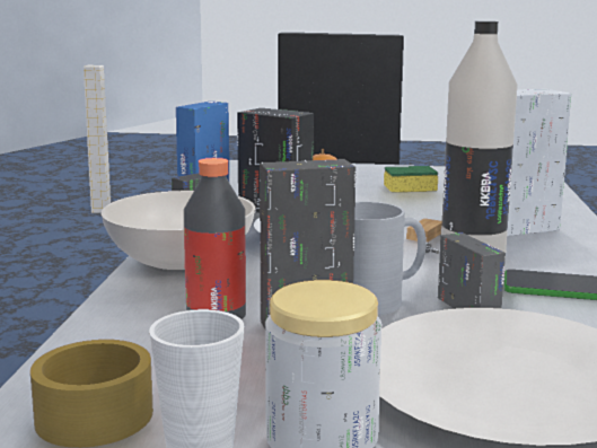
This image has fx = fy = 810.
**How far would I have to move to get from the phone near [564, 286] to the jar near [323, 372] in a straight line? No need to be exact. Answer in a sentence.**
The vector from the phone near [564, 286] to the jar near [323, 372] has a length of 478 millimetres.

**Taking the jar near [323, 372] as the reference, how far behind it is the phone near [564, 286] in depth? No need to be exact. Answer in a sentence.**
The front-to-back separation from the jar near [323, 372] back to the phone near [564, 286] is 371 millimetres.

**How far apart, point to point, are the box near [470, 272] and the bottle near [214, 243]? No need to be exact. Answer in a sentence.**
The distance from the box near [470, 272] to the bottle near [214, 243] is 274 millimetres.

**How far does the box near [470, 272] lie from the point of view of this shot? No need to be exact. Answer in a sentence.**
The box near [470, 272] sits 873 millimetres from the camera.

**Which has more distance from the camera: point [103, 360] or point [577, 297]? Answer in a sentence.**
Between point [577, 297] and point [103, 360], the object deeper in the scene is point [577, 297].

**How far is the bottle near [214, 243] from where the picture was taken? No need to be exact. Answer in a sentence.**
Along the camera's viewing axis, the bottle near [214, 243] is 842 millimetres out.

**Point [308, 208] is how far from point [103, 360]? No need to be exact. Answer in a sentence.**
The actual distance between point [103, 360] and point [308, 208] is close to 242 millimetres.

